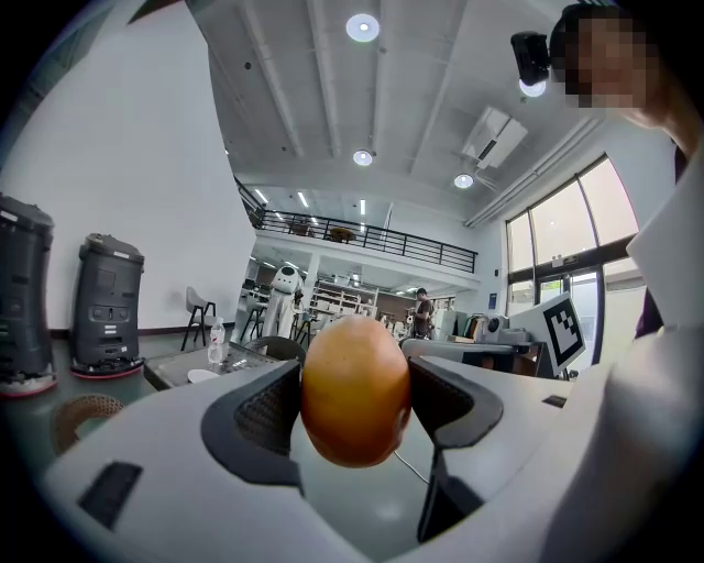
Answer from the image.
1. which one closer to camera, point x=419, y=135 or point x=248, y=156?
point x=419, y=135
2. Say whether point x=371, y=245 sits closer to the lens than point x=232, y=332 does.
no
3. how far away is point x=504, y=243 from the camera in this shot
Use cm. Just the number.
378
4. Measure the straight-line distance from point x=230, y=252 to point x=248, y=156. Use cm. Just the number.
571
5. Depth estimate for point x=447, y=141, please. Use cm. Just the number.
339
